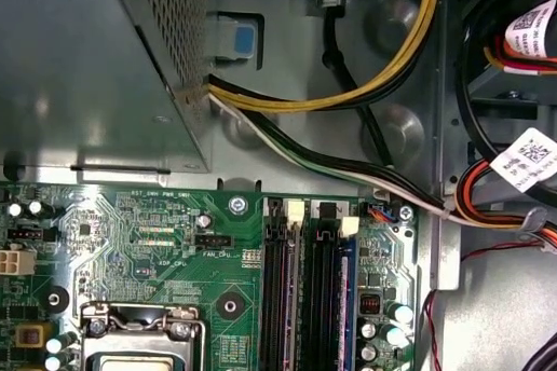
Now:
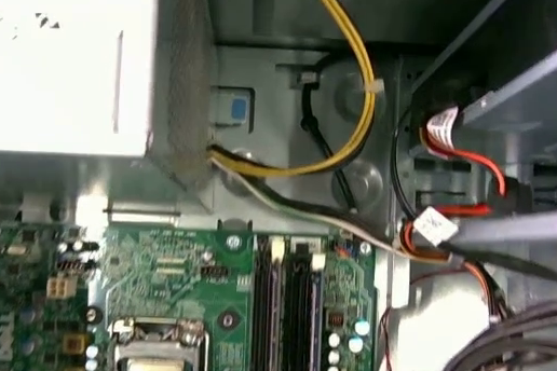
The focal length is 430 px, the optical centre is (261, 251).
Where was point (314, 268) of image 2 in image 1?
[344, 234]
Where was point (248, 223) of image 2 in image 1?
[256, 183]
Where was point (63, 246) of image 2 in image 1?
[16, 208]
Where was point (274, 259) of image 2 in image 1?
[291, 224]
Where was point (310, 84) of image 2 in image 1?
[334, 9]
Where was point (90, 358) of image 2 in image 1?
[52, 354]
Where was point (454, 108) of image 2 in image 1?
[551, 1]
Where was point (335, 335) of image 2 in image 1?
[369, 325]
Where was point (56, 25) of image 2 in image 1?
out of view
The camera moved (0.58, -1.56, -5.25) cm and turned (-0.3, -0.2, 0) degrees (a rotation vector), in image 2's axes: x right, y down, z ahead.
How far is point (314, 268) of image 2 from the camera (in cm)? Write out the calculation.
Match in image 1: (344, 234)
Lens distortion: small
Corrected for the turn = (344, 234) rotated by (0.3, 0.2, 0) degrees = (346, 232)
Shift in y = 232 - 268 = -36 px
Pixels from centre = 232 - 251 = -19 px
Depth = (focal length * move down - pixels from centre * move ahead) / shift = (430 * (-1.56) - (-19) * (-5.25)) / (-36) = (-670.8 - 99.75) / (-36) = -770.55 / (-36) = 21.4 cm
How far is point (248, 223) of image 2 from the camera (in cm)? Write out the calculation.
Match in image 1: (256, 183)
Lens distortion: small
Corrected for the turn = (256, 183) rotated by (0.3, 0.2, 0) degrees = (257, 181)
Shift in y = 181 - 223 = -42 px
Pixels from centre = 181 - 251 = -70 px
Depth = (focal length * move down - pixels from centre * move ahead) / shift = (430 * (-1.56) - (-70) * (-5.25)) / (-42) = (-670.8 - 367.5) / (-42) = -1038.3 / (-42) = 24.7 cm
